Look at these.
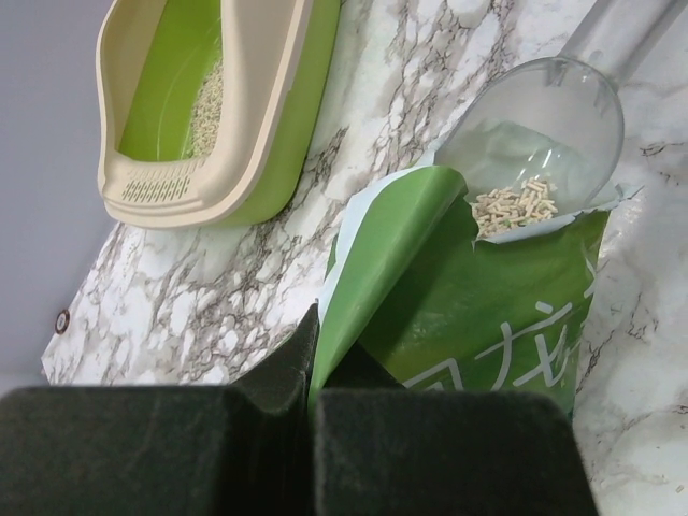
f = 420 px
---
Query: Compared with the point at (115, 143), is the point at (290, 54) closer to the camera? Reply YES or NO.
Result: YES.
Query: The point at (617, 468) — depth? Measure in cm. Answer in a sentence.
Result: The distance from the camera to the point at (617, 468) is 24.7 cm.
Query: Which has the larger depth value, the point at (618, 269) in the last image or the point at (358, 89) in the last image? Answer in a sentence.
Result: Between the point at (618, 269) in the last image and the point at (358, 89) in the last image, the more distant from the lens is the point at (358, 89) in the last image.
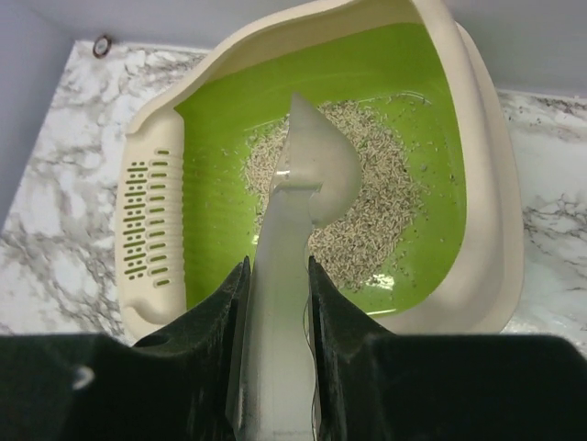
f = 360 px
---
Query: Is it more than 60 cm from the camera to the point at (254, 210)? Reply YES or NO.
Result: NO.
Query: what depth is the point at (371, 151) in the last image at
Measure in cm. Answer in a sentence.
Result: The scene depth at the point at (371, 151) in the last image is 36.0 cm.
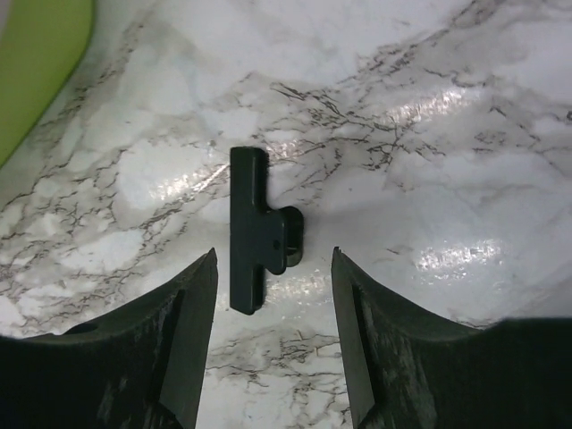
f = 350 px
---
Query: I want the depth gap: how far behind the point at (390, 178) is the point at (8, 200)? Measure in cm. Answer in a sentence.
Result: The point at (8, 200) is more remote from the camera than the point at (390, 178) by 6.9 cm.
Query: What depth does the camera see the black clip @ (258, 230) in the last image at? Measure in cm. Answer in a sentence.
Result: Seen from the camera, the black clip @ (258, 230) in the last image lies at a depth of 20.0 cm.
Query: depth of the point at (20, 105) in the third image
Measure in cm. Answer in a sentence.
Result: Relative to the camera, the point at (20, 105) in the third image sits at a depth of 20.1 cm.
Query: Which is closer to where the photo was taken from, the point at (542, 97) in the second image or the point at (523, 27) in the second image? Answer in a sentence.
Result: Comparing the point at (542, 97) in the second image with the point at (523, 27) in the second image, the nearer to the camera is the point at (523, 27) in the second image.
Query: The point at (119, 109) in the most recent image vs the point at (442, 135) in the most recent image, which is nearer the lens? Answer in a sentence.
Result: Of the point at (119, 109) in the most recent image and the point at (442, 135) in the most recent image, the camera is closer to the point at (442, 135) in the most recent image.
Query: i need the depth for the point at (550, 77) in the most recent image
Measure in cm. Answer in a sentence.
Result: The point at (550, 77) in the most recent image lies at roughly 16.2 cm from the camera.
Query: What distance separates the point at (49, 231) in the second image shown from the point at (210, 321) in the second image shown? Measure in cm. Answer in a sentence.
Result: The direct distance between the point at (49, 231) in the second image shown and the point at (210, 321) in the second image shown works out to 59.1 cm.
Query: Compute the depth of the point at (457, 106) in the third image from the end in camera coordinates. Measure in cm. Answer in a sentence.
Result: In camera coordinates, the point at (457, 106) in the third image from the end has a depth of 36.7 cm.
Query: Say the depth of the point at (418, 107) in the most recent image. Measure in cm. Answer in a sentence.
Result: The picture puts the point at (418, 107) in the most recent image at a depth of 17.9 cm.
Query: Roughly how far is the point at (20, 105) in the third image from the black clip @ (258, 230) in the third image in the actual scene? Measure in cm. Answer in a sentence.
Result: In the real scene, the point at (20, 105) in the third image and the black clip @ (258, 230) in the third image are separated by 15.6 cm, point to point.
